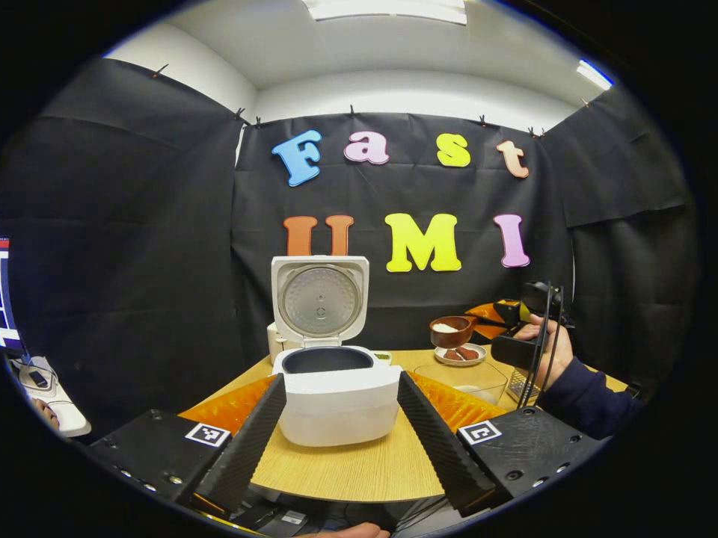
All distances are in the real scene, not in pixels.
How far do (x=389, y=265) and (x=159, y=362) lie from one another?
3.433 ft

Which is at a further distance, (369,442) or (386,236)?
(386,236)

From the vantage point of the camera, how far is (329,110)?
45.65 inches

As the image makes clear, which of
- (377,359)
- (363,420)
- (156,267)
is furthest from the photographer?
(156,267)

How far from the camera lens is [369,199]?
102.3cm

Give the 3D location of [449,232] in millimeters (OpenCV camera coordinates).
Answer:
(404, -185, 1007)

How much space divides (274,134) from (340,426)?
140.3 cm

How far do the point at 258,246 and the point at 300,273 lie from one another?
594 millimetres

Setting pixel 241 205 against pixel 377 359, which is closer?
pixel 377 359

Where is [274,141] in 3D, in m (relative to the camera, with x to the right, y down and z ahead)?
(-0.438, -0.771, 1.039)

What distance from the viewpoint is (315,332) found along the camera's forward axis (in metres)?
0.58

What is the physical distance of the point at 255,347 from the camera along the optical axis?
39.64 inches

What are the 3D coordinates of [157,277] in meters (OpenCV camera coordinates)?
(-0.725, 0.031, 0.635)

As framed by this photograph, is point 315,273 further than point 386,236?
No

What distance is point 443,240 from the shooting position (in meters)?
1.01

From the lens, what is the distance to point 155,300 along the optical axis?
619 millimetres

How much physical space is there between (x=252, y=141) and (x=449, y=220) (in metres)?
1.11

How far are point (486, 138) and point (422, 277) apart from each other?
0.96 m

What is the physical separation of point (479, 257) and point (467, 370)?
587mm

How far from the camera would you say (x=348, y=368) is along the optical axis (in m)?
0.55

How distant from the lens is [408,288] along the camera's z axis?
100.6 cm

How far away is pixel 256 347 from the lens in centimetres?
100.7

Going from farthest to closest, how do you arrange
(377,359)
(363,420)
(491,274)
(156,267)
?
(491,274), (156,267), (377,359), (363,420)
